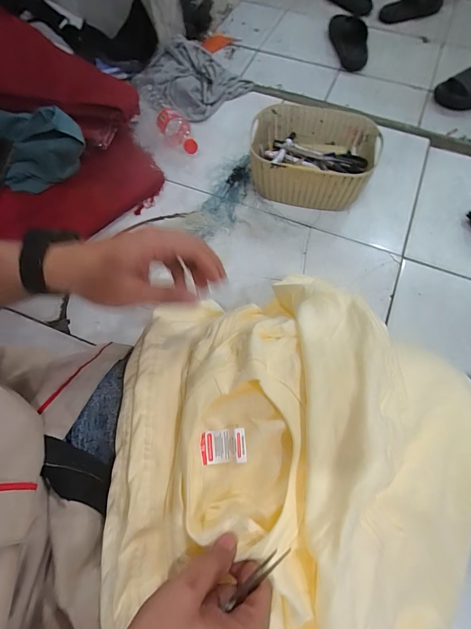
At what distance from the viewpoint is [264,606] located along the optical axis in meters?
0.210

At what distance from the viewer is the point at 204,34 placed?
3.896 ft

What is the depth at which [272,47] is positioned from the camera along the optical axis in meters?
1.105

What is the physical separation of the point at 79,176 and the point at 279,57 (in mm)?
880

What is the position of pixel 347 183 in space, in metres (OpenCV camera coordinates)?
(0.215, -0.248, 0.596)

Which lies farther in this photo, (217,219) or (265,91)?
(265,91)

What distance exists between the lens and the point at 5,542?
0.709 feet

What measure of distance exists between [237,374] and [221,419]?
0.046 m

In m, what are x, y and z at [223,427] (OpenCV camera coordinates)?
(-0.010, 0.111, 0.314)

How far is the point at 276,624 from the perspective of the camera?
0.244 metres

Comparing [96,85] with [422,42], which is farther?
[422,42]

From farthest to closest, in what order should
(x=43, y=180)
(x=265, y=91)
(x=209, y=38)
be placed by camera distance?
(x=209, y=38) > (x=265, y=91) > (x=43, y=180)

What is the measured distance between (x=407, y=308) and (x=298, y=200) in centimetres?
30.6

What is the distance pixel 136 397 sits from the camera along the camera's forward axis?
0.323 meters

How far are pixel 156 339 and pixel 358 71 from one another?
1200mm

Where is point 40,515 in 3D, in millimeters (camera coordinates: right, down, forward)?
(-165, 172, 285)

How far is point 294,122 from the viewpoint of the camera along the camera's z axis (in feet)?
2.268

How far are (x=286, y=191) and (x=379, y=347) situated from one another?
42.5 cm

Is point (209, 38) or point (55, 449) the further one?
point (209, 38)

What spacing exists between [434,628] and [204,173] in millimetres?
832

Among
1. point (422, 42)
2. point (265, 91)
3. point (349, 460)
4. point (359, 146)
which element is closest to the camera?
point (349, 460)

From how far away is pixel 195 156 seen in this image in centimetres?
75.4

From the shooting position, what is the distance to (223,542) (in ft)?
0.823
